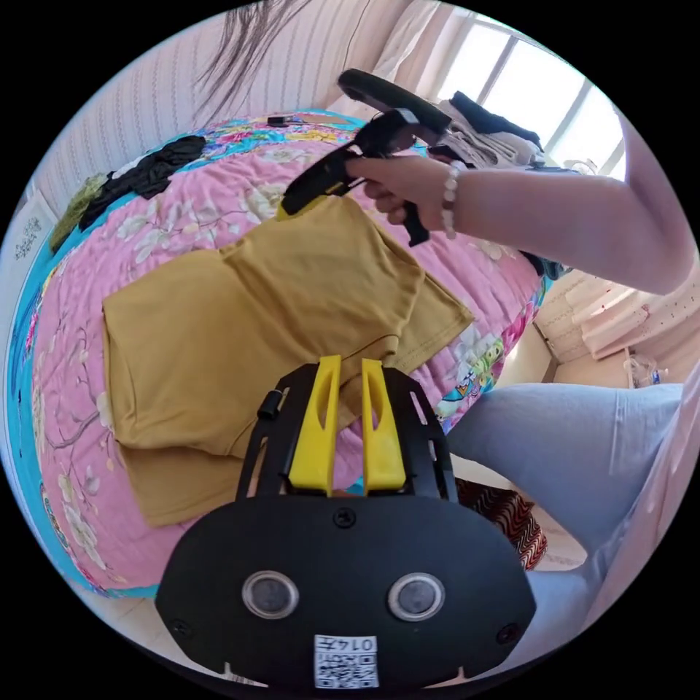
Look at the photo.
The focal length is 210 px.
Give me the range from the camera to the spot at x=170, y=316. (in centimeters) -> 20cm
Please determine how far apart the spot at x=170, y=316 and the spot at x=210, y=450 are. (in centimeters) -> 18cm
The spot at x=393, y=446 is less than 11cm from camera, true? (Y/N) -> Y
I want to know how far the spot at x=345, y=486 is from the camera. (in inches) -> 8in
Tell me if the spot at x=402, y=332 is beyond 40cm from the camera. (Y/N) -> N
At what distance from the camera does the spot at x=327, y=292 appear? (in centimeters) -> 25cm
